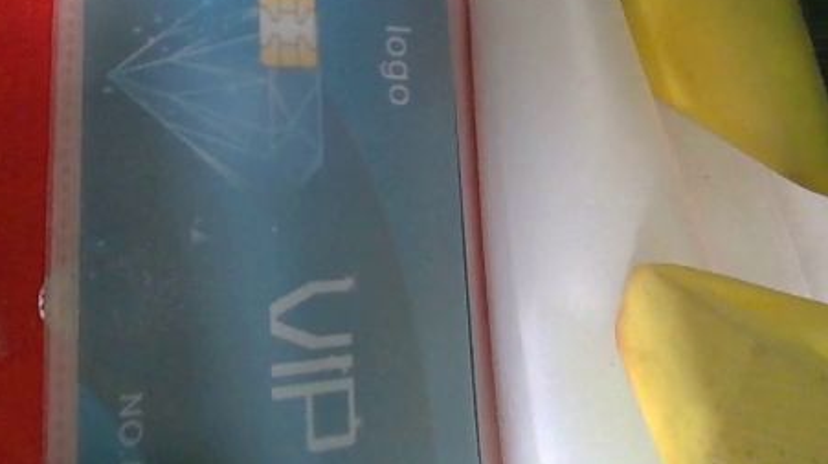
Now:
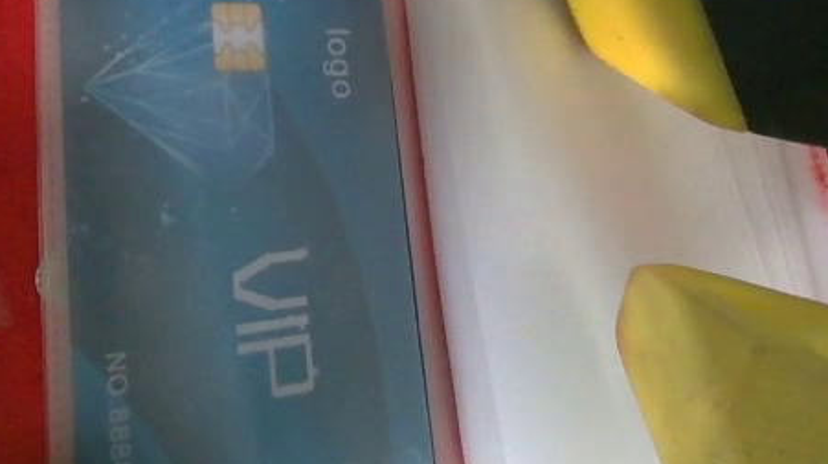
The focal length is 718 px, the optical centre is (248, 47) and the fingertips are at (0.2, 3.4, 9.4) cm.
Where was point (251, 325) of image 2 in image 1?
[289, 365]
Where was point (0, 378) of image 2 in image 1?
out of view
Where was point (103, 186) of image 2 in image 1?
[120, 192]
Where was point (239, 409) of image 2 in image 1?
out of view
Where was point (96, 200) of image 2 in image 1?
[116, 210]
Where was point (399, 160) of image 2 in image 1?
[459, 183]
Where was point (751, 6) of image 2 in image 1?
out of view
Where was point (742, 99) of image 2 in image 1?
out of view
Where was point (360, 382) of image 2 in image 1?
[405, 437]
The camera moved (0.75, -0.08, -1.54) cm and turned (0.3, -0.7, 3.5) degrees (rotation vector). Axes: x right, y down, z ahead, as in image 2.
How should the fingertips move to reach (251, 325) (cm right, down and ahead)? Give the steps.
In image 1: (289, 365)
Lens distortion: small
With the camera's turn undone = (289, 365) rotated by (-0.3, 0.7, -3.5) degrees = (317, 366)
Disparity in x = 317 - 251 = 66 px
Pixels from centre = 317 - 248 = 69 px
Depth = (focal length * move right - pixels from centre * move ahead) / disparity = (718 * 0.75 - 69 * (-1.54)) / 66 = (538.5 - (-106.26)) / 66 = 644.76 / 66 = 9.8 cm
Right of the camera = (x - centre x) * depth / focal length = (251 - 248) * 9.8 / 718 = 0.0 cm
Down from the camera = (y - centre y) * depth / focal length = (325 - 47) * 9.8 / 718 = 3.8 cm
From the fingertips = (right, down, depth) - fingertips = (0.0, 3.8, 9.8) - (0.2, 3.4, 9.4) = (-0.2, 0.4, 0.4) cm
Between the fingers? yes
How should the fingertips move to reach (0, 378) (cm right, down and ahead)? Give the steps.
In image 1: out of view, so can't triangulate
Depth ≈ 10.3 cm
Right of the camera = (x - centre x) * depth / focal length = (0 - 248) * 10.3 / 718 = -3.6 cm
Down from the camera = (y - centre y) * depth / focal length = (378 - 47) * 10.3 / 718 = 4.7 cm
From the fingertips = (right, down, depth) - fingertips = (-3.6, 4.7, 10.3) - (0.2, 3.4, 9.4) = (-3.8, 1.3, 0.9) cm
Between the fingers? maybe
